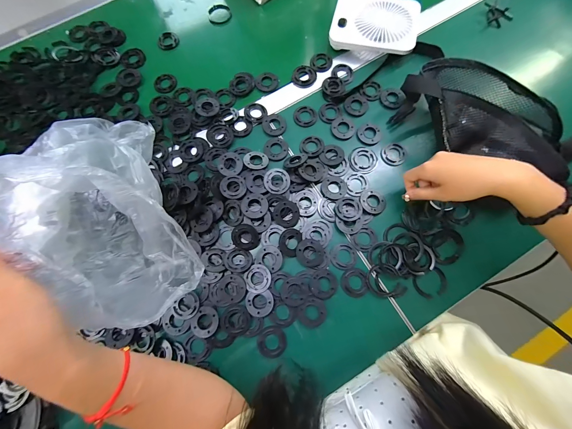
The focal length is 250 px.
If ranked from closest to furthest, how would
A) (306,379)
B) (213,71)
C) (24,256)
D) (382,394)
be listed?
(24,256) < (382,394) < (306,379) < (213,71)

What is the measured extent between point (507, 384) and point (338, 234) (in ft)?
0.841

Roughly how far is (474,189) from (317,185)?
225 millimetres

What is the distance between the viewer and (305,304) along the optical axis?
15.07 inches

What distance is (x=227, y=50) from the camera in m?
0.532

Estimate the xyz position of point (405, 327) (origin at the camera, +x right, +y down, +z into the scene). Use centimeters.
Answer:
(18.5, 17.6, 38.0)

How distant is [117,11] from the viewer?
1.763ft

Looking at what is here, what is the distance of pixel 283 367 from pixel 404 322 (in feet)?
0.647

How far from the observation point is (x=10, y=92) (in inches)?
18.73

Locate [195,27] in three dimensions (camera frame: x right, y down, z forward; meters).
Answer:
(-0.194, -0.404, 0.530)

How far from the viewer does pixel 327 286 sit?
0.389m

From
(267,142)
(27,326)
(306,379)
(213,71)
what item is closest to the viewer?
(27,326)

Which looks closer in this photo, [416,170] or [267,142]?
[416,170]

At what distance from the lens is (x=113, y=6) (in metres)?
0.542

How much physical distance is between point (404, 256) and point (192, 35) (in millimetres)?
613

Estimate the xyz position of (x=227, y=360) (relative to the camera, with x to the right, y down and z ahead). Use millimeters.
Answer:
(-91, 224, 378)

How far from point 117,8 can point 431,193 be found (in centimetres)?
74.7

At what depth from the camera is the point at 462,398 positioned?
0.653 feet

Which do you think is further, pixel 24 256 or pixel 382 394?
pixel 382 394

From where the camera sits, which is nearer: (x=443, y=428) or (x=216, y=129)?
(x=443, y=428)

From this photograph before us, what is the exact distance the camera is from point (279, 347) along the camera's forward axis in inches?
14.78

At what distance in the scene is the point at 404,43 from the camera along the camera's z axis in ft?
1.518

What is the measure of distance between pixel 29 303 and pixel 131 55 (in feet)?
1.731
